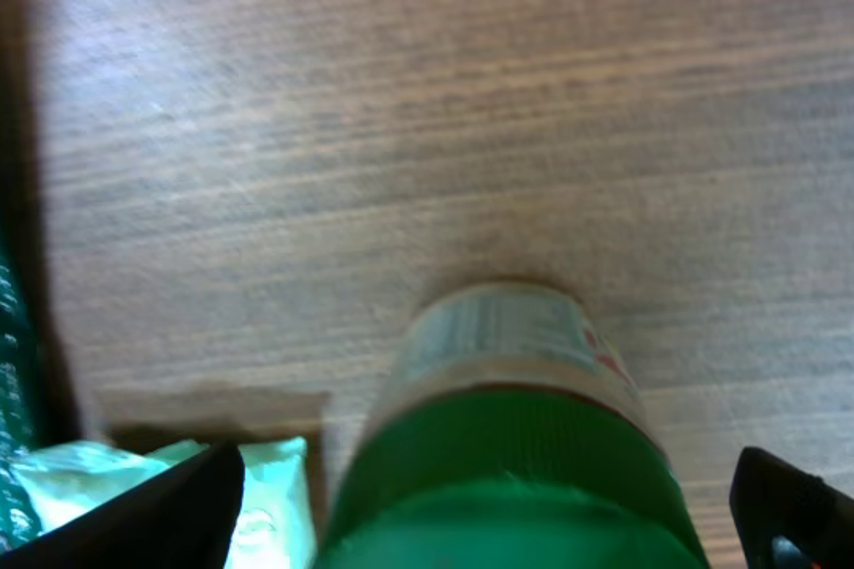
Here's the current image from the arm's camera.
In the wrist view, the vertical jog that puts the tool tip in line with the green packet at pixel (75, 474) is 4.3 cm down.
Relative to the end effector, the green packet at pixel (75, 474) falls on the left.
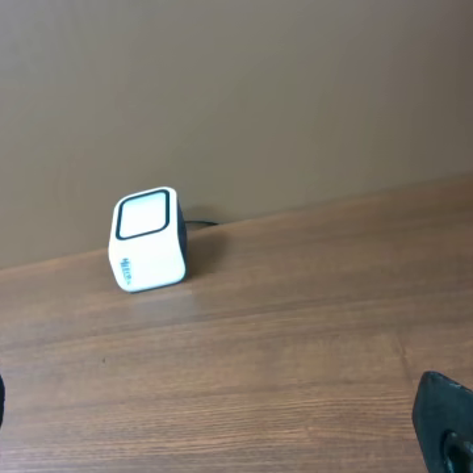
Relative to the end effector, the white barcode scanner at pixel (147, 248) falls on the left.
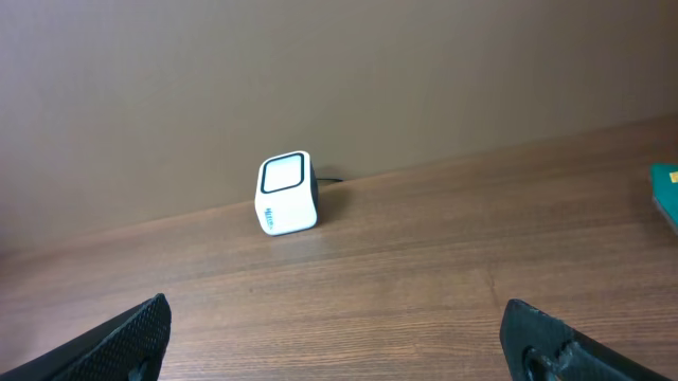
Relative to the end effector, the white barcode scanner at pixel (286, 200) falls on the left.
